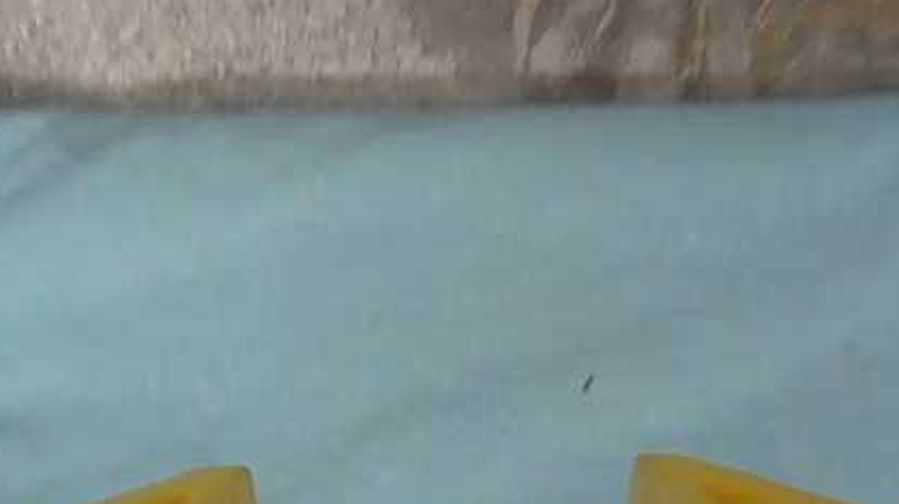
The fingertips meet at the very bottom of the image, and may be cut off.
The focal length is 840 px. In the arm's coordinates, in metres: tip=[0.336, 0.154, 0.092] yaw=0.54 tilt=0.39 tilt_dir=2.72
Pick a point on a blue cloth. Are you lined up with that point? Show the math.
Blue cloth: pixel (848, 301)
Where the gripper would land: (529, 315)
Gap right in the image: about 0.060 m
Gap up in the image: about 0.004 m
Image right, in the arm's axes = (cos(yaw), sin(yaw)) = (cos(0.54), sin(0.54)) = (0.858, 0.514)
Image up, in the arm's axes = (-sin(yaw), cos(yaw)) = (-0.514, 0.858)
Move = gap right * image right + gap up * image up = 0.060 * (0.858, 0.514) + 0.004 * (-0.514, 0.858) = (0.049, 0.034) m
New position = tip + move = (0.336, 0.154) + (0.049, 0.034) = (0.385, 0.188) m
Length of the move = sqrt(0.049^2 + 0.034^2) = 0.060 m
Lined up (within 0.02 m)? 0.060 >= 0.02, so no
